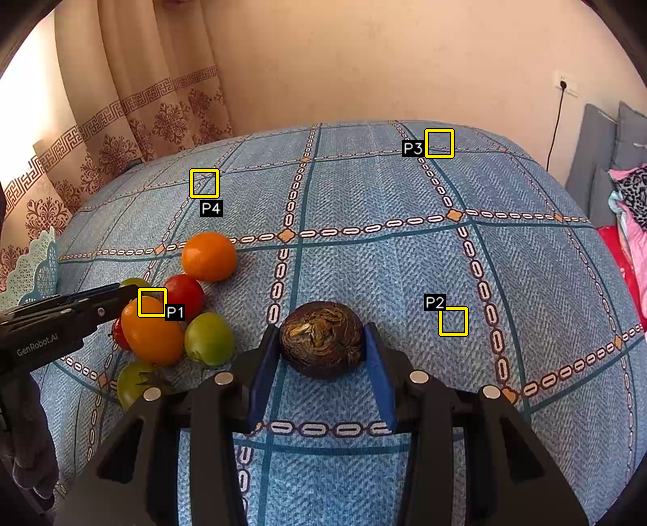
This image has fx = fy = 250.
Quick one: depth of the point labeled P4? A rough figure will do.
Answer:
Its depth is about 262 millimetres.
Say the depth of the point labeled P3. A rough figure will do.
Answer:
I'd say 255 millimetres.
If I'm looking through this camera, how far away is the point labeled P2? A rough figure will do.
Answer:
Approximately 120 millimetres.
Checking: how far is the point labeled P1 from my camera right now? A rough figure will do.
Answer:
The camera is 115 millimetres from the point labeled P1.
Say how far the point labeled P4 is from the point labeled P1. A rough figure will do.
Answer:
Looks like 193 millimetres.
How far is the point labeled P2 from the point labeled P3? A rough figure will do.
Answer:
Around 237 millimetres, point to point.
